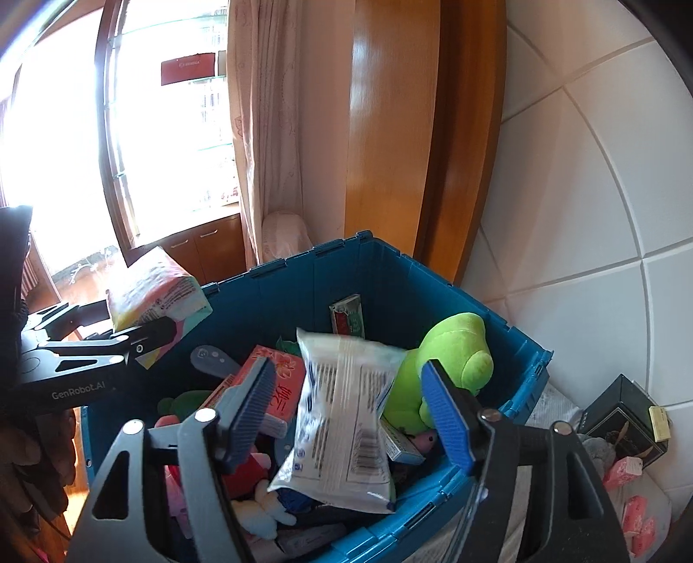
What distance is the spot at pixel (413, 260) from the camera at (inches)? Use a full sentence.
Measured from the camera, the spot at pixel (413, 260) is 17.8 inches away.
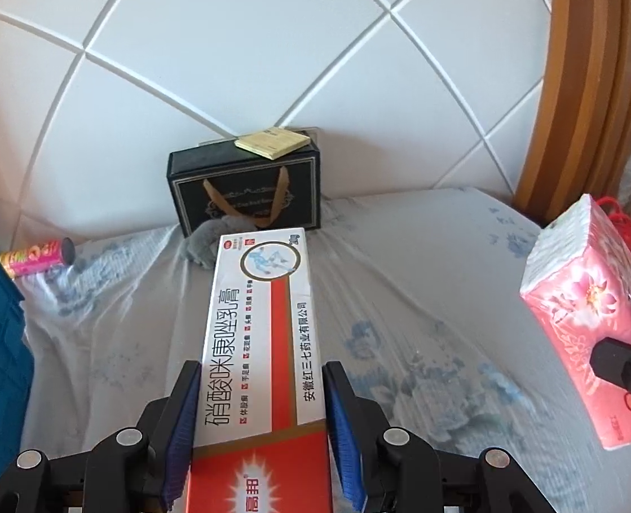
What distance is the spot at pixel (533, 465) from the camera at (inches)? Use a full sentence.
Measured from the camera, the spot at pixel (533, 465) is 14.2 inches away.
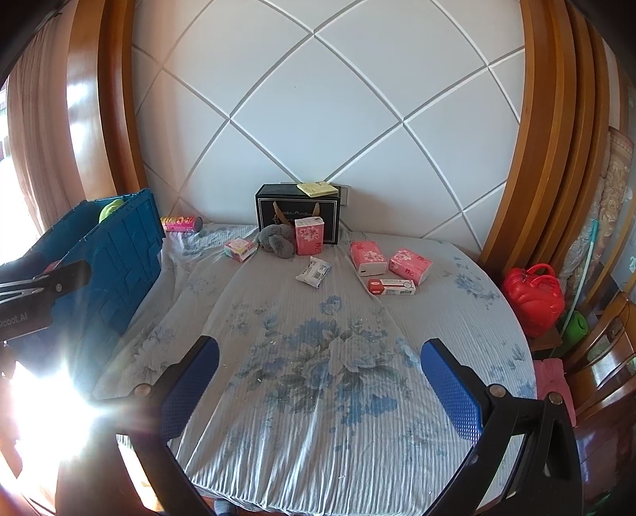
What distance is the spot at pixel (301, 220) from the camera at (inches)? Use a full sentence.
Measured from the camera, the spot at pixel (301, 220) is 29.8 inches away.
